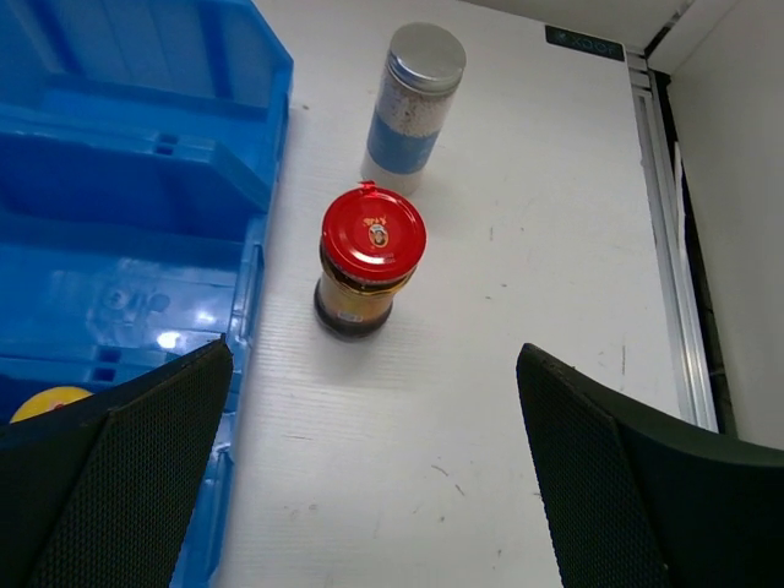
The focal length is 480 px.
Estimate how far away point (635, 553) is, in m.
0.079
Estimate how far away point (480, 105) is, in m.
0.536
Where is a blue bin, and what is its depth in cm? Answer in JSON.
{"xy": [145, 107], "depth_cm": 45.0}
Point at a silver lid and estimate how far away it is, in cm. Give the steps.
Position in the image: (425, 58)
Edge pixels: (389, 45), (461, 69)
Span in pixels = sqrt((461 - 389)**2 + (69 - 45)**2) = 76 px
Real span ~ 5.4 cm
Depth = focal length * real span / span in pixels = 480 * 5.4 / 76 = 34.1 cm
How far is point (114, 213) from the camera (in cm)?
38.4
